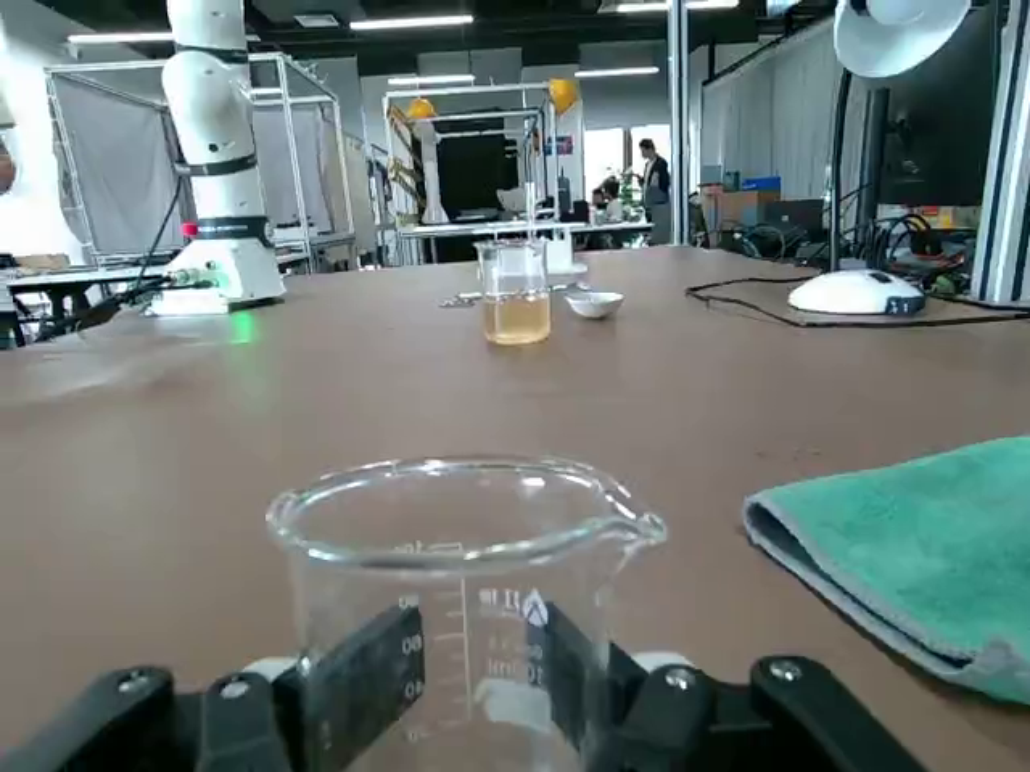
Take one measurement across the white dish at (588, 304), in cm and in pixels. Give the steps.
True span ≈ 5.8 cm
Edges: (570, 305), (620, 305)
Span in the image = 620 − 570 = 50 px
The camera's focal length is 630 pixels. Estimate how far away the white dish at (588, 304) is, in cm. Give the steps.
Distance from the camera = focal length × true span / span in the image = 630 × 5.8 / 50 = 73.1 cm
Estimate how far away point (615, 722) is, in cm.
11.8
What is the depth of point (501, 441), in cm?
37.0
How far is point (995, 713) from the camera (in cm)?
15.9
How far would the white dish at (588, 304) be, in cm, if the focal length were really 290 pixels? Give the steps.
Distance from the camera = focal length × true span / span in the image = 290 × 5.8 / 50 = 33.6 cm
